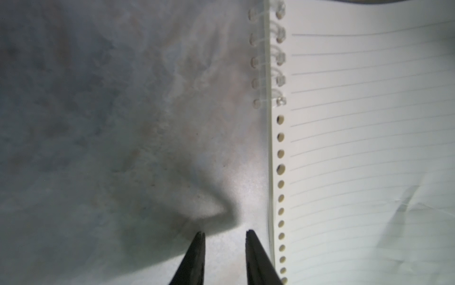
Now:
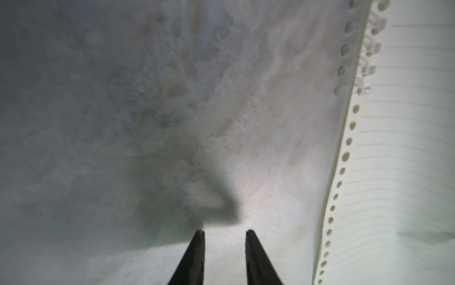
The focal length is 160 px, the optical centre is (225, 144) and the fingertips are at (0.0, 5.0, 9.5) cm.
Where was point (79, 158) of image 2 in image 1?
out of view
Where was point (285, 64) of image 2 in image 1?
[190, 83]
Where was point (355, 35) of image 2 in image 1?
[262, 45]
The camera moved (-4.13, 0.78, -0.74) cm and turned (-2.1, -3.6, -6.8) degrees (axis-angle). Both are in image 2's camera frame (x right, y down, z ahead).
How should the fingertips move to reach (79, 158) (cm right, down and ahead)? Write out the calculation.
Match in image 1: out of view, so can't triangulate
Estimated depth: about 7.5 cm
Right of the camera = (x - centre x) * depth / focal length = (79 - 225) * 7.5 / 160 = -6.8 cm
Down from the camera = (y - centre y) * depth / focal length = (158 - 144) * 7.5 / 160 = 0.7 cm
From the fingertips = (right, down, depth) - fingertips = (-6.8, 0.7, 7.5) - (0.0, 5.0, 9.5) = (-6.8, -4.3, -2.0) cm
Would the fingertips close on that exact spot? no
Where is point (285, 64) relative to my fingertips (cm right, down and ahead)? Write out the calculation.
Match in image 1: (190, 83)
Lens distortion: small
With the camera's turn undone = (190, 83) rotated by (2.1, 3.6, 6.8) degrees = (208, 74)
Shift in x = 208 - 285 = -77 px
Pixels from centre = 208 - 225 = -17 px
Depth = (focal length * move right - pixels from centre * move ahead) / shift = (160 * (-4.13) - (-17) * (-0.74)) / (-77) = (-660.8 - 12.58) / (-77) = -673.38 / (-77) = 8.7 cm
Right of the camera: about 3.3 cm
Down from the camera: about -4.1 cm
From the fingertips = (right, down, depth) - fingertips = (3.3, -4.1, 8.7) - (0.0, 5.0, 9.5) = (3.3, -9.1, -0.8) cm
Would the fingertips close on that exact spot? no
